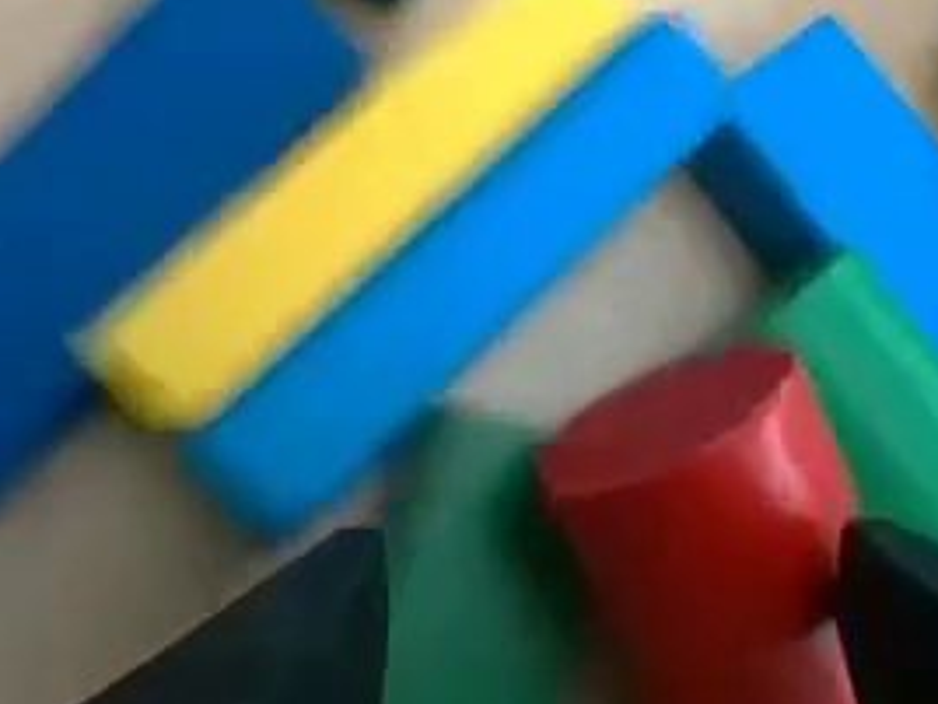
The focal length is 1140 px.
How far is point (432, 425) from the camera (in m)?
0.13
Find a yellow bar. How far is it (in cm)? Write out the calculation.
Pixel: (257, 278)
Edges: (316, 130), (411, 238)
Span in pixels = sqrt((411 - 316)**2 + (238 - 130)**2) = 144 px
Real span ~ 1.6 cm
Depth = focal length * real span / span in pixels = 1140 * 1.6 / 144 = 12.7 cm
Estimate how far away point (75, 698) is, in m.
0.13
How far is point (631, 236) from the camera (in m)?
0.16
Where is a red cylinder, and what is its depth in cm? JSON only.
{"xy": [691, 471], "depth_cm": 10.6}
